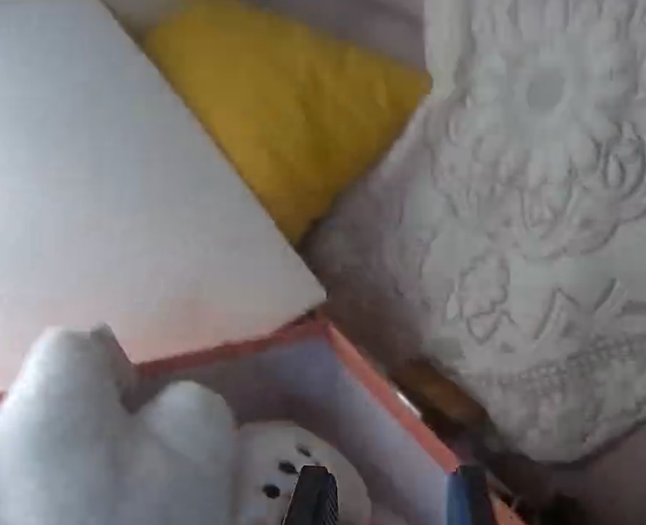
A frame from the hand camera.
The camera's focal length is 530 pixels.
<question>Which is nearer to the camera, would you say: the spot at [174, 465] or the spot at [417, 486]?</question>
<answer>The spot at [174, 465]</answer>
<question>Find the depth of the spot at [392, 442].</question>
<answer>435 mm</answer>
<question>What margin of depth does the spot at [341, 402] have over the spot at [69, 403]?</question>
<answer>199 mm</answer>
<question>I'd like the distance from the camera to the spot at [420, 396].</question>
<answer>593 mm</answer>
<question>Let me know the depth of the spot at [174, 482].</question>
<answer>281 mm</answer>
